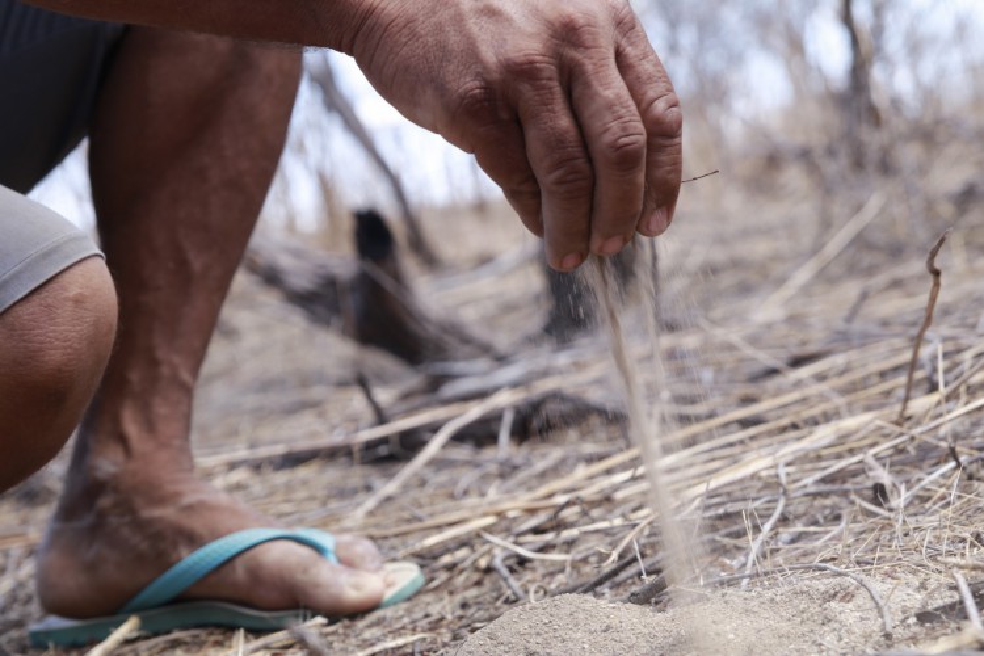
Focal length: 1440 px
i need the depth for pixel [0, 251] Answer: approximately 76.7 cm
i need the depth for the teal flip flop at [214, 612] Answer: approximately 95.6 cm
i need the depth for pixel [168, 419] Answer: approximately 99.3 cm
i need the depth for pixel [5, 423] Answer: approximately 77.6 cm
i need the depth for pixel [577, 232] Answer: approximately 71.2 cm
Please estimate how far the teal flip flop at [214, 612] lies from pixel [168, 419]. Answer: approximately 13.7 cm
